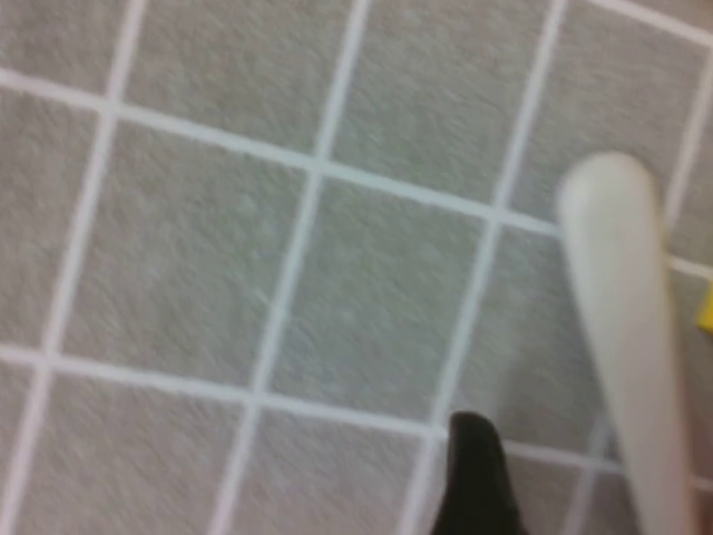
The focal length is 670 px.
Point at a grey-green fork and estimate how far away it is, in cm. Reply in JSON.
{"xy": [624, 334], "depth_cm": 14.8}
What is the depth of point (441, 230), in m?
0.141
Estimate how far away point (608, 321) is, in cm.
14.7
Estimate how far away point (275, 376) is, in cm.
13.7
